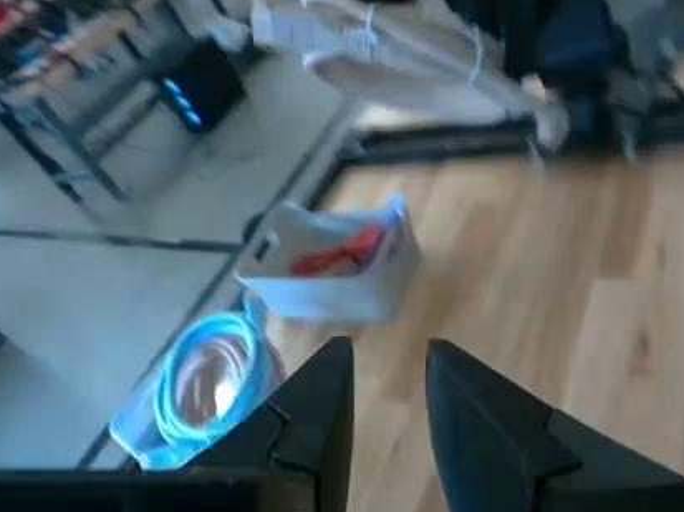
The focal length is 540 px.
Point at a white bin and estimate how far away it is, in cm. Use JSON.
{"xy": [360, 297], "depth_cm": 57.2}
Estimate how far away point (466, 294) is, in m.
0.584
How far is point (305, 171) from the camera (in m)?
2.828
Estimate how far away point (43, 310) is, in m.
2.995
